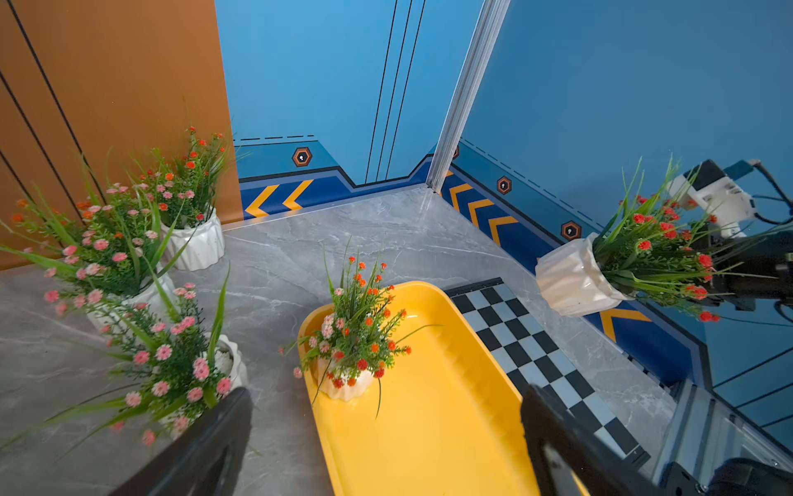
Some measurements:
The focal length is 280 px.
The potted gypsophila at x=183, y=181 lies to the gripper's left.
The remaining forward travel before the fingers are even with the potted gypsophila at x=183, y=181 is 33.3 centimetres.
Counting only the direction the gripper points, the white faceted pot at x=576, y=290 is ahead of the jaw tips by 23.6 centimetres.
To grasp the white faceted pot at x=576, y=290, the jaws have to slide right.
